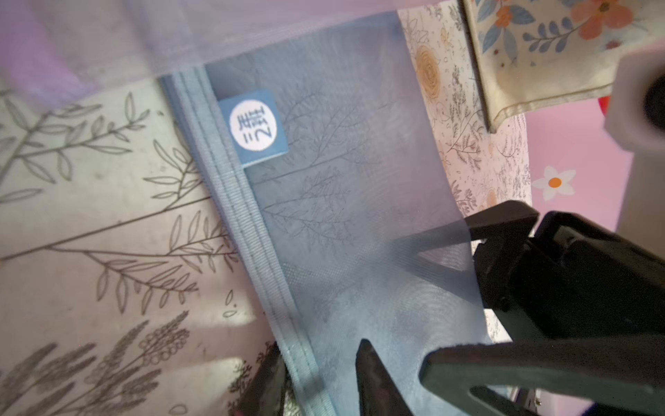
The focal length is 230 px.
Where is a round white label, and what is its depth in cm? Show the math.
Position in the image: (253, 122)
Edges: (231, 133), (275, 117)
Size in the image = √((275 - 231)² + (133 - 117)²) = 47 px
True size ≈ 1.8 cm
Distance from the camera = focal length · true size / size in the image = 230 · 1.8 / 47 = 8.8 cm
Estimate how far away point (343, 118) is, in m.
0.113
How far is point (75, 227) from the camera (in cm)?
6.1
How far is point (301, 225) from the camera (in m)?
0.100
